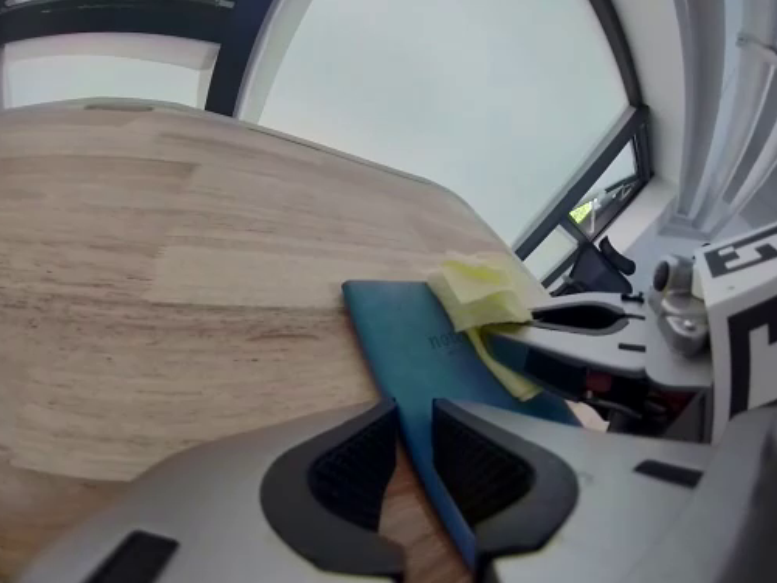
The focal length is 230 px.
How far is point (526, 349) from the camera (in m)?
0.12
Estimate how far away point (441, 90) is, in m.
0.65
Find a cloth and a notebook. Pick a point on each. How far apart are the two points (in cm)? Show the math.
Cloth: at (478, 295), depth ≈ 15.0 cm
Notebook: at (410, 341), depth ≈ 13.6 cm
Offset across the image ≈ 5.2 cm
Depth offset = 15.0 - 13.6 = 1.4 cm
Distance = √(offset across the image² + depth offset²) = √(5.2² + 1.4²) = 5.4 cm
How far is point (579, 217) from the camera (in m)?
1.76
